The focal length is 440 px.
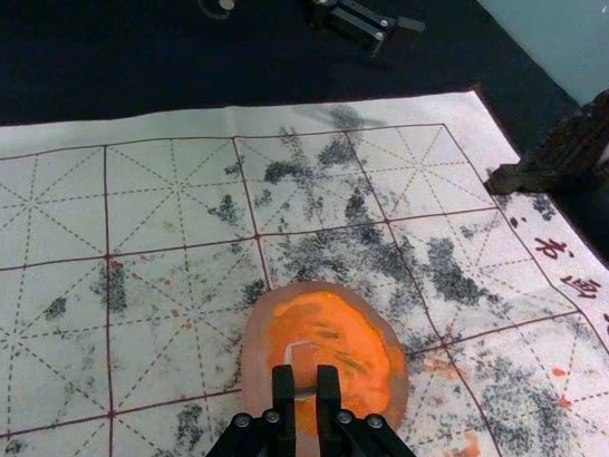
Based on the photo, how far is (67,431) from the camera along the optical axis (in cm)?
21.4

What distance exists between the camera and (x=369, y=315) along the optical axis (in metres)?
0.262

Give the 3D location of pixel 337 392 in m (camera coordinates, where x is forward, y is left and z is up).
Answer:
(0.145, -0.011, -0.055)

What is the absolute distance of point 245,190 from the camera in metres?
0.324

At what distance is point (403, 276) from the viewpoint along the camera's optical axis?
11.89 inches

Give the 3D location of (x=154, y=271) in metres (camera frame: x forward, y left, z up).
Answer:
(0.275, 0.096, -0.027)

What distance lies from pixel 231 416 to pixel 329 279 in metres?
0.106

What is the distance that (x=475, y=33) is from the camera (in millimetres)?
516

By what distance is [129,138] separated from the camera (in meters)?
0.337

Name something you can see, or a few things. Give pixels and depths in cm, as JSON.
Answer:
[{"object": "block", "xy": [303, 360], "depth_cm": 15.8}, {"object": "dish", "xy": [255, 355], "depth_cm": 24.0}]

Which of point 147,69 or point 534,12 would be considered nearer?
point 147,69

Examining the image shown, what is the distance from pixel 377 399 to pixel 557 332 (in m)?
0.133

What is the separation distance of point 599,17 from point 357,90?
0.242 meters

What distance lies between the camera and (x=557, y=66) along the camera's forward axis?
47.5 cm

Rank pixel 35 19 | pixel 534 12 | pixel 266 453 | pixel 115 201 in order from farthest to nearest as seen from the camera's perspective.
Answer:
pixel 534 12
pixel 35 19
pixel 115 201
pixel 266 453

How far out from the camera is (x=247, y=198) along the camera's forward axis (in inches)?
12.57

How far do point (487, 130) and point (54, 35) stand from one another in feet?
1.352

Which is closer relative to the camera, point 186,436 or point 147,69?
point 186,436
